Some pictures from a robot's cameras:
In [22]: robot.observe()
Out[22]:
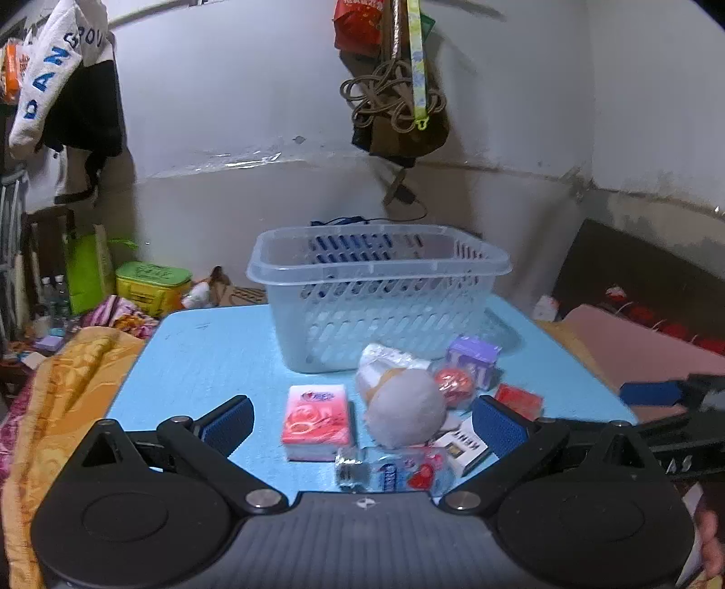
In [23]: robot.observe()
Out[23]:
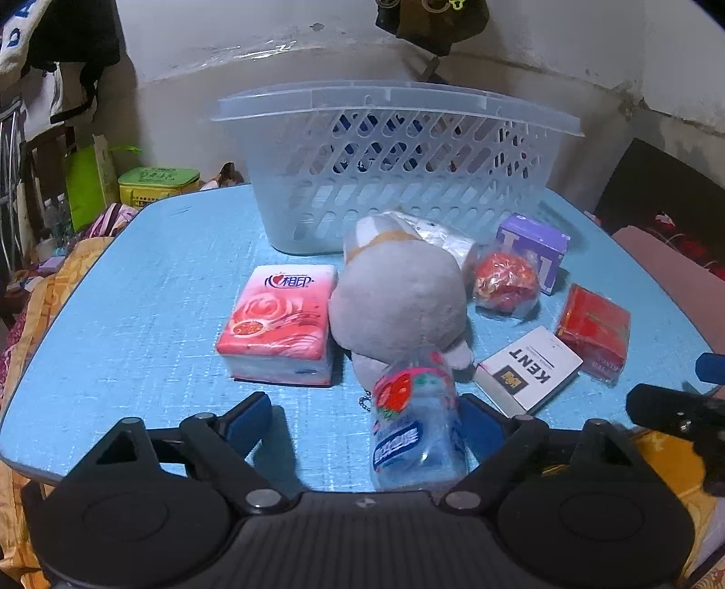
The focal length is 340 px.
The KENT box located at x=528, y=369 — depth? about 155 mm
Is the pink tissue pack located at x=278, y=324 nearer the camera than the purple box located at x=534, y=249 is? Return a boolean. true
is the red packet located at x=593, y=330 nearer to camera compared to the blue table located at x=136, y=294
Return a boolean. true
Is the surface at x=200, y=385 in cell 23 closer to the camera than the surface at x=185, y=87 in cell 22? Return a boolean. true
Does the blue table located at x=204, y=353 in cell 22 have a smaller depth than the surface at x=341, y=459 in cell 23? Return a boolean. false
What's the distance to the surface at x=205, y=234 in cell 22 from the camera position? about 1071 mm
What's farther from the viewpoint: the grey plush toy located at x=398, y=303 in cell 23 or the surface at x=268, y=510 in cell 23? the grey plush toy located at x=398, y=303 in cell 23
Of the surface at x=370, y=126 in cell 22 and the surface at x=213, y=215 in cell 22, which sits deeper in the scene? the surface at x=213, y=215 in cell 22
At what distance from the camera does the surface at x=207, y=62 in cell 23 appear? about 720 mm
